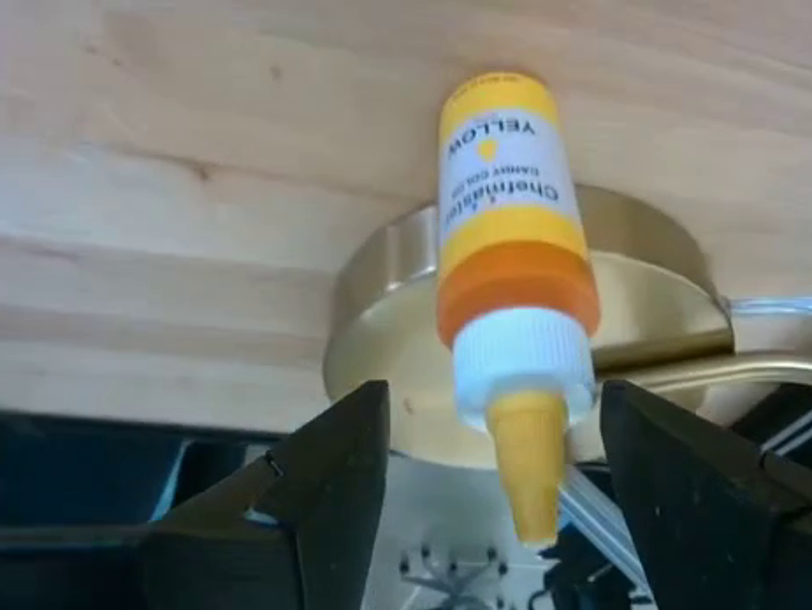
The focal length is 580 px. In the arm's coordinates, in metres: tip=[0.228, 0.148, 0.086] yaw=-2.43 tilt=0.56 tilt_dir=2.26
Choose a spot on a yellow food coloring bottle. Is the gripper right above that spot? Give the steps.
Yellow food coloring bottle: pixel (498, 176)
Spot straight below the gripper: (509, 413)
Error right in the picture: about -0.001 m
Error up in the picture: about 0.016 m
Picture right, in the arm's axes = (cos(yaw), sin(yaw)) = (cos(-2.43), sin(-2.43)) = (-0.757, -0.653)
Picture up, in the arm's axes = (-sin(yaw), cos(yaw)) = (0.653, -0.757)
Move = error right * picture right + error up * picture up = -0.001 * (-0.757, -0.653) + 0.016 * (0.653, -0.757) = (0.011, -0.011) m
Goal = tip + move = (0.228, 0.148) + (0.011, -0.011) = (0.239, 0.137) m
Distance to move = sqrt(0.011^2 + (-0.011)^2) = 0.016 m
Lined up (within 0.02 m)? 0.016 < 0.02, so yes
